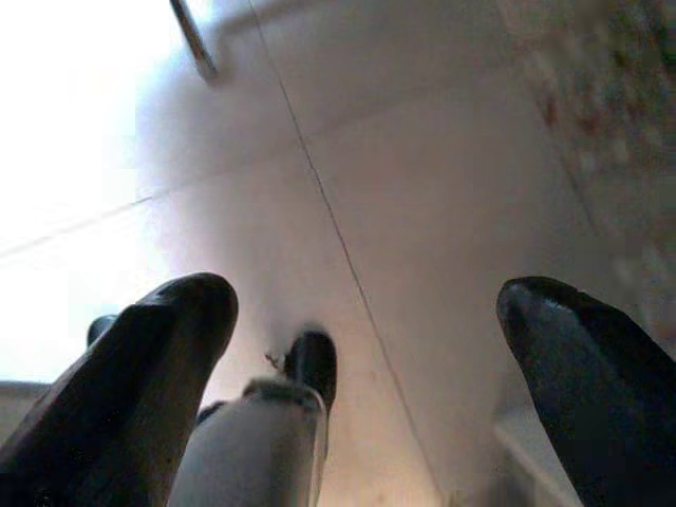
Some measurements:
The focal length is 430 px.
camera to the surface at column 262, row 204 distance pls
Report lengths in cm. About 63.2 cm from the camera.
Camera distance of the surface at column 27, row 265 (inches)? I'd estimate 25.0 in.
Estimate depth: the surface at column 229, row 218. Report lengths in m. The surface at column 229, row 218 sits about 0.632 m away.
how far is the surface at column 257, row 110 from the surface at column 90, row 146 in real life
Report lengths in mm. It comes to 260 mm.
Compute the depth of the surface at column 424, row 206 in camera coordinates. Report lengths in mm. Estimated at 628 mm.
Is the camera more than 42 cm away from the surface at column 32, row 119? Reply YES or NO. YES
